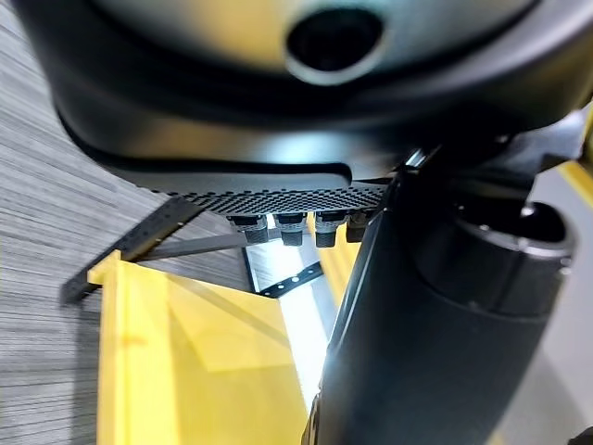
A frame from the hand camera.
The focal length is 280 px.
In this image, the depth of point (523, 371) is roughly 7 cm.
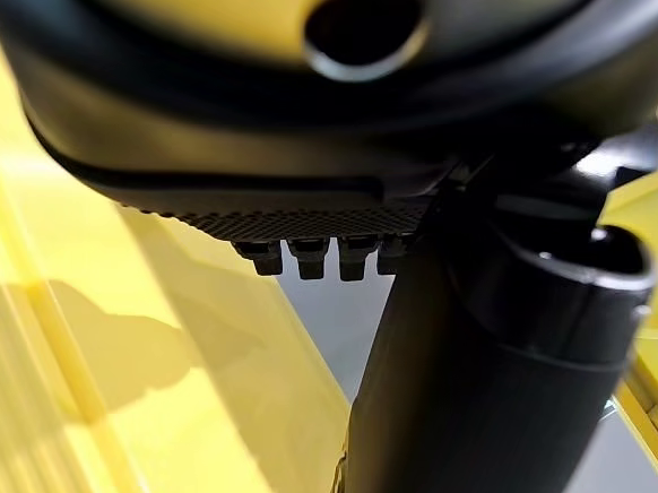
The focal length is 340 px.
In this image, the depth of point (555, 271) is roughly 6 cm.
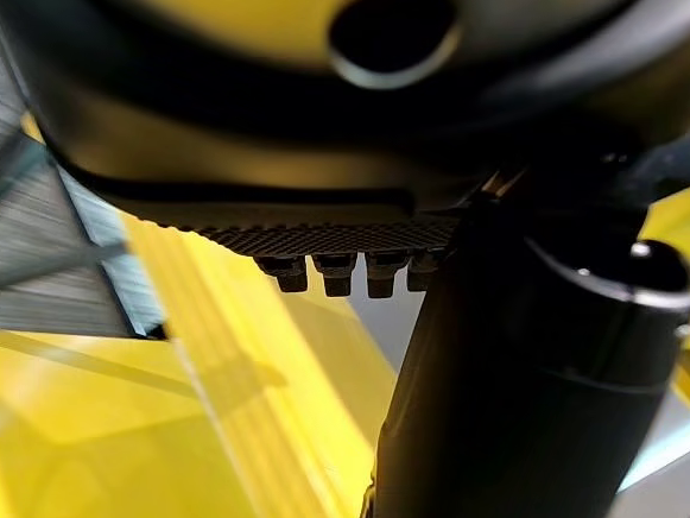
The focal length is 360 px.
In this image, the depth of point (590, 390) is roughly 6 cm.
